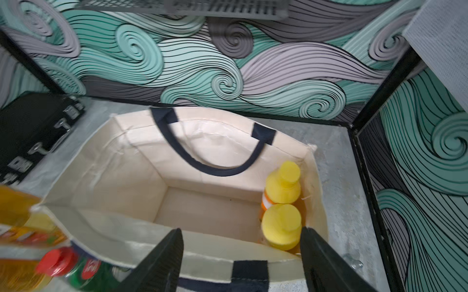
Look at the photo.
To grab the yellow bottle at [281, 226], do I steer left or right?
My answer: right.
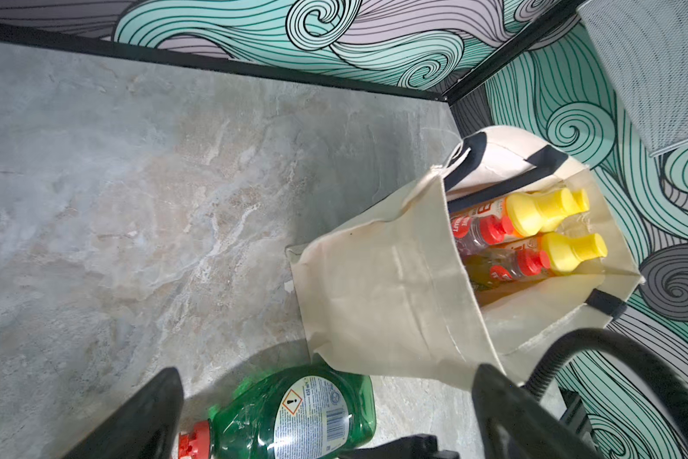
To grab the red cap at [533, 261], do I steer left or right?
My answer: right.
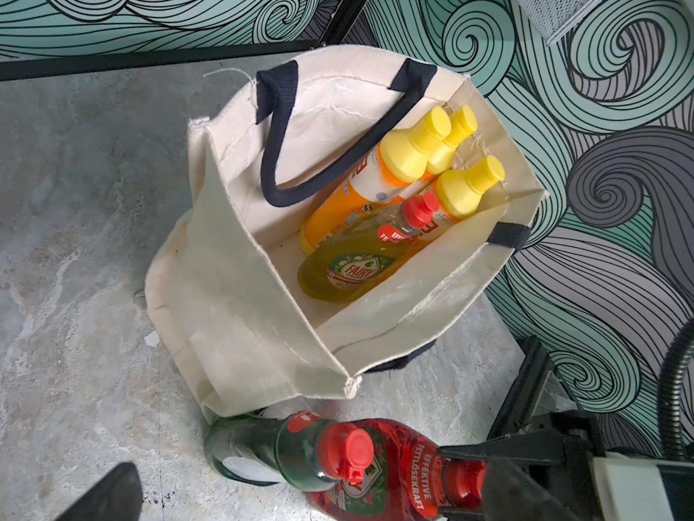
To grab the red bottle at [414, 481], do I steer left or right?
My answer: right.
